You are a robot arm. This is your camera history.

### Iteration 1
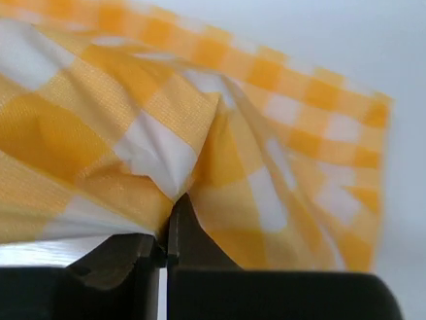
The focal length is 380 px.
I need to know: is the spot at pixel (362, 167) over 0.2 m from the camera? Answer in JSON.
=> {"answer": true}
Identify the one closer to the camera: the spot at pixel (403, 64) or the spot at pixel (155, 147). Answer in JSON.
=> {"answer": "spot at pixel (155, 147)"}

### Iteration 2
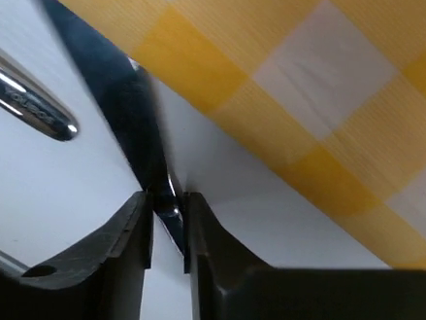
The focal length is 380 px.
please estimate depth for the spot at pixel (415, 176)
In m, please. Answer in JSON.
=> {"answer_m": 0.107}
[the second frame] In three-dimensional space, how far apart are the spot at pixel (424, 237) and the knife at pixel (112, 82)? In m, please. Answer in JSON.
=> {"answer_m": 0.106}
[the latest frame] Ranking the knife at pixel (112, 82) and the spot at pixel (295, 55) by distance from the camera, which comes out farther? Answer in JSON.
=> {"answer": "knife at pixel (112, 82)"}

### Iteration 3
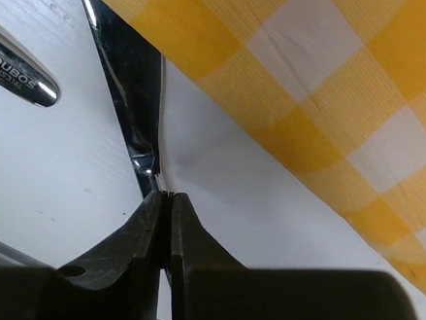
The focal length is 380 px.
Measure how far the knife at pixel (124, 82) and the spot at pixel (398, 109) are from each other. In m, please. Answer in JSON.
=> {"answer_m": 0.091}
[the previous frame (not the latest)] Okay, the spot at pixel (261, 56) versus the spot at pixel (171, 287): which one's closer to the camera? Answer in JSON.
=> {"answer": "spot at pixel (261, 56)"}
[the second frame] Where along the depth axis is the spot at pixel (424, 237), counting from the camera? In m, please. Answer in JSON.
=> {"answer_m": 0.117}
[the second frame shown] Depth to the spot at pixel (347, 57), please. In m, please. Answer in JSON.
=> {"answer_m": 0.095}
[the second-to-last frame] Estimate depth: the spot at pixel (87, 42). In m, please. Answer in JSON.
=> {"answer_m": 0.113}
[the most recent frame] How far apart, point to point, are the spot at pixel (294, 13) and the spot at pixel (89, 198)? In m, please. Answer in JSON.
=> {"answer_m": 0.116}
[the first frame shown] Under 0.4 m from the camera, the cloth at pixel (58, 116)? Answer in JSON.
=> {"answer": true}
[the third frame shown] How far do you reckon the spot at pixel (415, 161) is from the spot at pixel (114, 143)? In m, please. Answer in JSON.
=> {"answer_m": 0.110}
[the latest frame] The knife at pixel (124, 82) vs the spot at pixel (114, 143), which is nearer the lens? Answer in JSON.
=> {"answer": "knife at pixel (124, 82)"}
